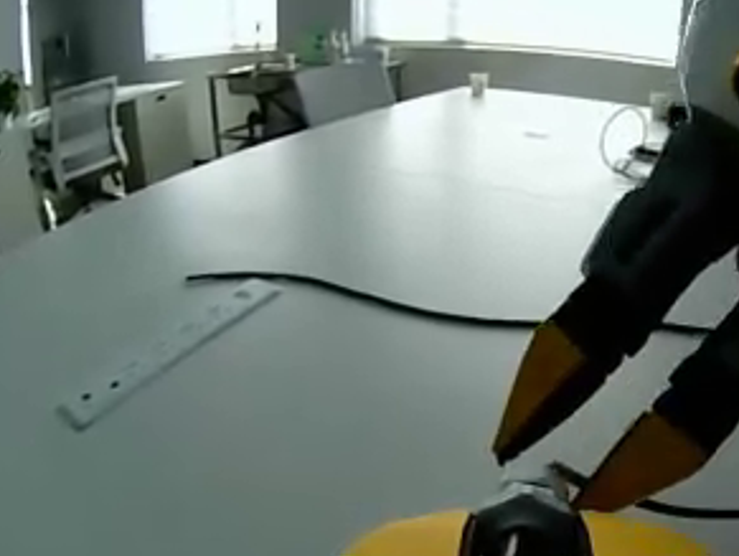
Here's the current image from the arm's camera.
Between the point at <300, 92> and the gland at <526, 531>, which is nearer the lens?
The gland at <526, 531>
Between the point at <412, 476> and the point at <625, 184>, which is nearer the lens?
The point at <412, 476>
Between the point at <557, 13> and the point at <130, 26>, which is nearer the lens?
The point at <557, 13>
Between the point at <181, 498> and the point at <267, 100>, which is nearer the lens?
The point at <181, 498>
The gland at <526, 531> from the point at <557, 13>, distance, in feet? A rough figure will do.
8ft
